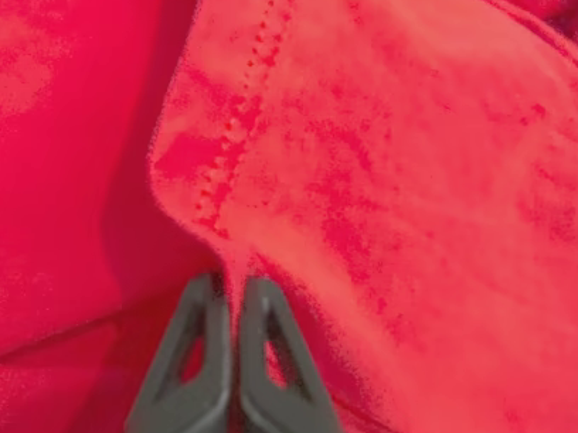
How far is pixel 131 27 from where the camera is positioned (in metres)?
0.140

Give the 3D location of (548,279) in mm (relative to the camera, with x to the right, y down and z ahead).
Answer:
(56, 14, 157)

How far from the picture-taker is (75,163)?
0.125 m

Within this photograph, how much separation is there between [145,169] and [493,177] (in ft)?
0.247

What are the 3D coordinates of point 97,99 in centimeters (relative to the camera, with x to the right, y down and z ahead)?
(-3.7, -2.3, 13.1)

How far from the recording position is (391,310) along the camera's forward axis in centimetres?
13.5

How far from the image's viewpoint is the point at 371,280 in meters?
0.135

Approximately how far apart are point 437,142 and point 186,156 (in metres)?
0.055

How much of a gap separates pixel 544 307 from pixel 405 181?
4.3 centimetres

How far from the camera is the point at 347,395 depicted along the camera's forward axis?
0.410 ft

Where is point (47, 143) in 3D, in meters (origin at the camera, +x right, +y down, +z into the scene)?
(-0.044, -0.013, 0.123)

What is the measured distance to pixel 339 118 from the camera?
0.141 m

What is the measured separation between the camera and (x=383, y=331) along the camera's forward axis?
0.133 metres

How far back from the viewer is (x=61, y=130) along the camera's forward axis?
4.93 inches

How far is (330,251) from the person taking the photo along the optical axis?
0.133 meters

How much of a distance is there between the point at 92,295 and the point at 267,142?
0.143 feet

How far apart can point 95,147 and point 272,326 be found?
0.052m

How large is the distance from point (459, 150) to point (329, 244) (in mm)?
39
